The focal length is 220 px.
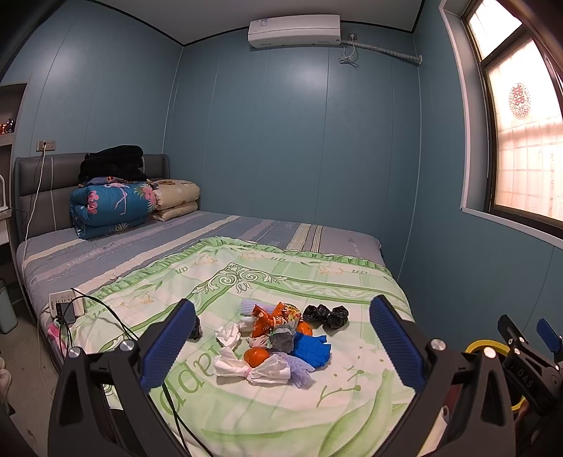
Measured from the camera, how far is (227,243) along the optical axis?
3.647ft

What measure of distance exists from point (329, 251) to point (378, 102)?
54.97 inches

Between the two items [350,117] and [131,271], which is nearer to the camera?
[131,271]

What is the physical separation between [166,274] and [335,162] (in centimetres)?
154.4

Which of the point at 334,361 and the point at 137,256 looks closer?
the point at 334,361

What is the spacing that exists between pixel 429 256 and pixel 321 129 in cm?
132.7

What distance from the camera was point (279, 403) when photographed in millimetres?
294

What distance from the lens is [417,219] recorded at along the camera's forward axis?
4.973 feet

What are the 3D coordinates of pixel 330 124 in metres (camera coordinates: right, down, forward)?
(0.425, -0.983, 1.642)

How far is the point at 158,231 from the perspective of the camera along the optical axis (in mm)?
1355

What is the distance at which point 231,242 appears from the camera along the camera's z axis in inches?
47.49

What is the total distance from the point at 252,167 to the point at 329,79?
111.4 centimetres

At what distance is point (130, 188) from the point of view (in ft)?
4.03

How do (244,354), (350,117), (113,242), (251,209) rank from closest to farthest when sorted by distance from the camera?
(244,354)
(113,242)
(350,117)
(251,209)

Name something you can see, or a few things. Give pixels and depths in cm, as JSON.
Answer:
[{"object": "green bedspread", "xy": [267, 415], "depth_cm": 26.8}]

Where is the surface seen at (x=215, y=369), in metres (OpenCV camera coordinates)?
(-0.121, 0.241, 0.333)

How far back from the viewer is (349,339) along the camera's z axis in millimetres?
479

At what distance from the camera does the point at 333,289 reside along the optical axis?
712 mm
